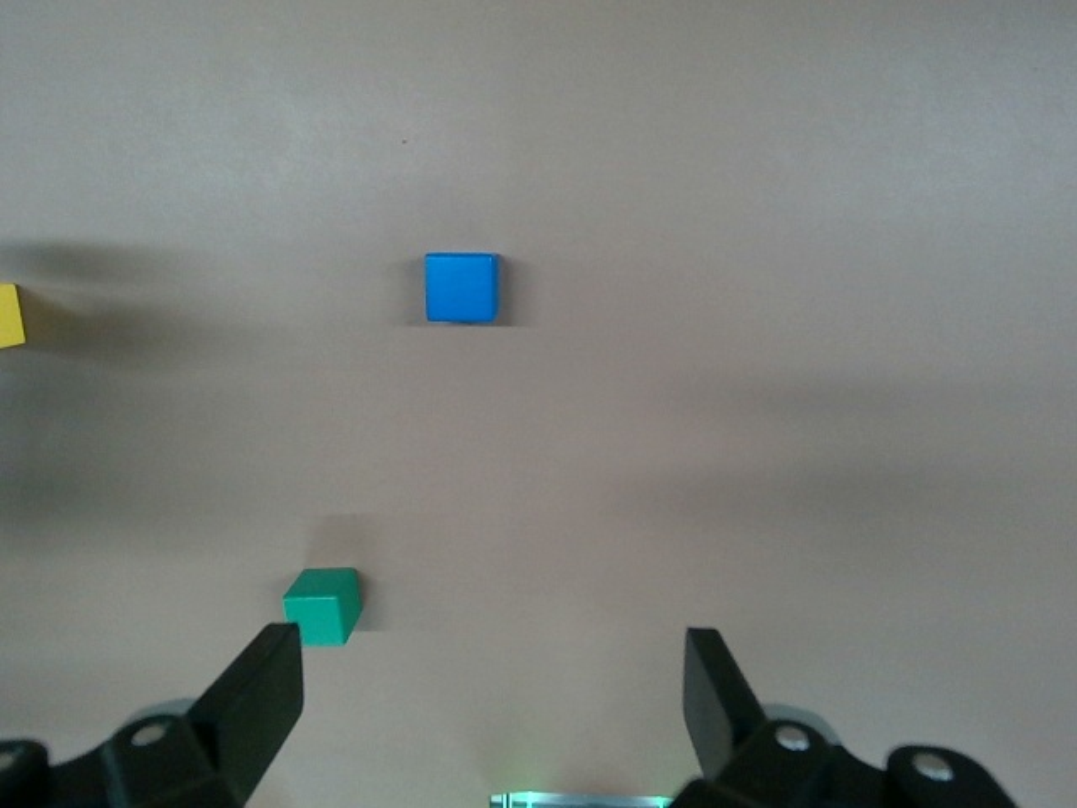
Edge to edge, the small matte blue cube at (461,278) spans 2.1 inches.
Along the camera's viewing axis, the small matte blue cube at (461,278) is 18.9 inches out.
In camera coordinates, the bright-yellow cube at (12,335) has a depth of 21.0 inches.
